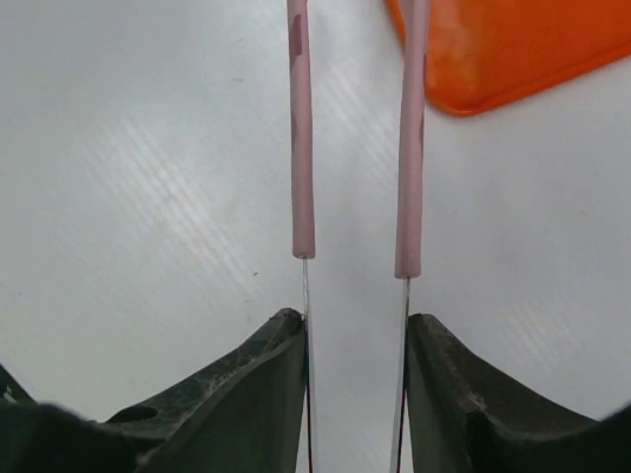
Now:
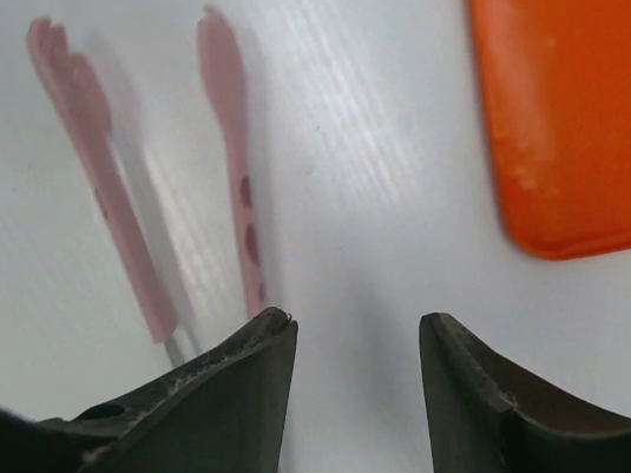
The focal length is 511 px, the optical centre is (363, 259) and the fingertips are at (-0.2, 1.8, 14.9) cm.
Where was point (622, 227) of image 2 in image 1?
[530, 74]
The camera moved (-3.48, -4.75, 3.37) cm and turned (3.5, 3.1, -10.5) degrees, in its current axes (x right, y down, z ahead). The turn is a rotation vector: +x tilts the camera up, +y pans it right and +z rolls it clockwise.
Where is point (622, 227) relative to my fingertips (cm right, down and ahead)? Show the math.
Match in image 1: (530, 74)
Lens distortion: small
Corrected for the turn = (530, 74) rotated by (-3.5, -3.1, 10.5) degrees = (524, 141)
Shift in x = 524 - 622 = -98 px
Pixels from centre = 524 - 363 = 161 px
Depth = (focal length * move right - pixels from centre * move ahead) / shift = (511 * (-3.48) - 161 * 3.37) / (-98) = (-1778.28 - 542.57) / (-98) = -2320.85 / (-98) = 23.7 cm
Right of the camera = (x - centre x) * depth / focal length = (622 - 363) * 23.7 / 511 = 12.0 cm
Down from the camera = (y - centre y) * depth / focal length = (227 - 259) * 23.7 / 511 = -1.5 cm
Offset = (right, down, depth) - fingertips = (12.0, -1.5, 23.7) - (-0.2, 1.8, 14.9) = (12.2, -3.3, 8.8) cm
Between the fingers? no
